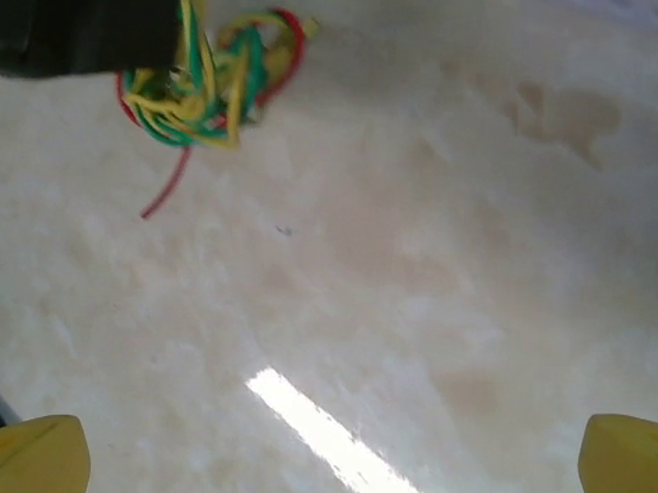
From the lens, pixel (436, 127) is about 23.3 cm away.
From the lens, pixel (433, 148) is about 23.2 cm away.
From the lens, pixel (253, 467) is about 25.0 cm away.
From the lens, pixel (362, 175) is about 24.4 cm away.
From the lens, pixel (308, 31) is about 26.2 cm away.
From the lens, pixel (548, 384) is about 20.6 cm away.
